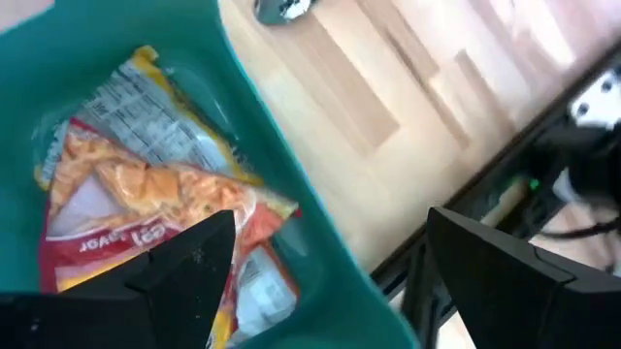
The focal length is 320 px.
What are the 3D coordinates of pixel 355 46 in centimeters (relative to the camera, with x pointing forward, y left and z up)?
(26.0, -3.7, 10.6)

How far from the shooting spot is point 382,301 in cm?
18.2

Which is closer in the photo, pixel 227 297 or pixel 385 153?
pixel 227 297

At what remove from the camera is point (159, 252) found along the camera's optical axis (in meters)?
0.07

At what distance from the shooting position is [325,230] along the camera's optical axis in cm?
21.5

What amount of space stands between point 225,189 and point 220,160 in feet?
0.07

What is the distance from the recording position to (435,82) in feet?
0.91

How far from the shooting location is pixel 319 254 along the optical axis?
0.26 m

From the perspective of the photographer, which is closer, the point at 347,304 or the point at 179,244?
the point at 179,244

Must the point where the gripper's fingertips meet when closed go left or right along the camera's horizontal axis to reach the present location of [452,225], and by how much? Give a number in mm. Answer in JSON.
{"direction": "right", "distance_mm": 34}

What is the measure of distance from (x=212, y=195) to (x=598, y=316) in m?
0.17

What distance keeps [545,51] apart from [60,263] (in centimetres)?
40.5

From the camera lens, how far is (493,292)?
0.265 ft

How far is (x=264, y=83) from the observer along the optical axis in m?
0.25

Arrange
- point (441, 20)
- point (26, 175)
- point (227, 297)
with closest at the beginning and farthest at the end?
point (227, 297)
point (26, 175)
point (441, 20)

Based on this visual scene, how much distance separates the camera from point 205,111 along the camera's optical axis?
240 millimetres

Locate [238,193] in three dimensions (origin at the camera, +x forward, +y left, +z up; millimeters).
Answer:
(188, 43, -11)

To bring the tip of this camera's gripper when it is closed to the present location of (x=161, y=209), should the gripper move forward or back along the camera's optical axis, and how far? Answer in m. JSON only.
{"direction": "forward", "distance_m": 0.065}

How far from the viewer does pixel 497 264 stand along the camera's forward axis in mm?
80

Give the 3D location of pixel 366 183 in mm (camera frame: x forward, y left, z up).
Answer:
(276, -48, -7)

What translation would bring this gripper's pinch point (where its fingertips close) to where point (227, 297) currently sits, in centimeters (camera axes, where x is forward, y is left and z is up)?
(8.3, 6.1, -5.6)

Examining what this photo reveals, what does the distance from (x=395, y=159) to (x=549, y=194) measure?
139mm

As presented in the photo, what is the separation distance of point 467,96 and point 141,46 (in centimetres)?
26.4

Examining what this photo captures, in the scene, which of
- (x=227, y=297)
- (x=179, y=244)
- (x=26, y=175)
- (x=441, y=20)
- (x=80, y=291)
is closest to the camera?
(x=80, y=291)

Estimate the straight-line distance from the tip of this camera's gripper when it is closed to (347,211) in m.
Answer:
0.17

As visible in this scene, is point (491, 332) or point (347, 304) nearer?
point (491, 332)

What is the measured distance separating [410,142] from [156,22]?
0.21 m
